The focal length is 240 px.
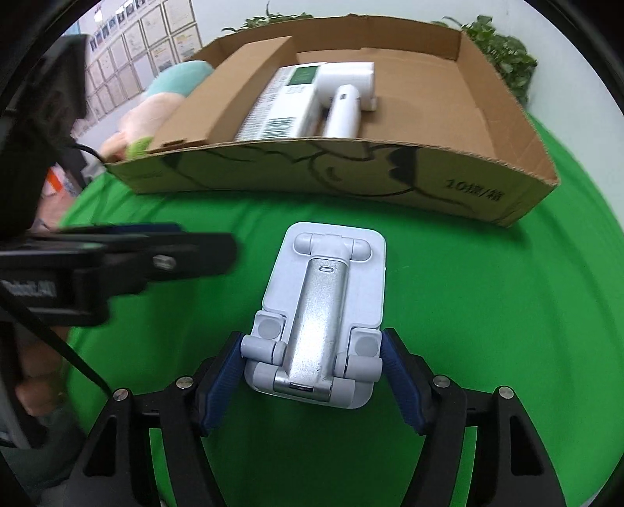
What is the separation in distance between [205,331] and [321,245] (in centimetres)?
10.9

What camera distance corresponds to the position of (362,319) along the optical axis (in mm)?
126

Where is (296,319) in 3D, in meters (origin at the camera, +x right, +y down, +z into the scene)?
(-0.007, 0.025, 0.120)

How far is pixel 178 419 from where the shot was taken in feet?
0.198

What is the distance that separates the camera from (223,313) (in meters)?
0.172

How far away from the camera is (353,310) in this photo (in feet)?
0.423

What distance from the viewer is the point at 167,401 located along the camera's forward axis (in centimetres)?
6.7

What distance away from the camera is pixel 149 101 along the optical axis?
0.652 feet

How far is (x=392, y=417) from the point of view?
12.2cm

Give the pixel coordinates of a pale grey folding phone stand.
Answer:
(336,281)

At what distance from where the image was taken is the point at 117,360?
15.6cm

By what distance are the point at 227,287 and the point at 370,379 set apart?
12.7 cm

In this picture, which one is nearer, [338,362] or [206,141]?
[338,362]

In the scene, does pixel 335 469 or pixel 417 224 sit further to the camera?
pixel 417 224

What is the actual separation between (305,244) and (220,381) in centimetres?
9.0

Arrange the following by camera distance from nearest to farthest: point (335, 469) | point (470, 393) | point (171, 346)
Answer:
1. point (470, 393)
2. point (335, 469)
3. point (171, 346)

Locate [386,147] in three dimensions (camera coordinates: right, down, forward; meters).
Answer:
(0.049, -0.080, 0.135)

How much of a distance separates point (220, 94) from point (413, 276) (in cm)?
27.6

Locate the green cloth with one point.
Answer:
(488, 312)
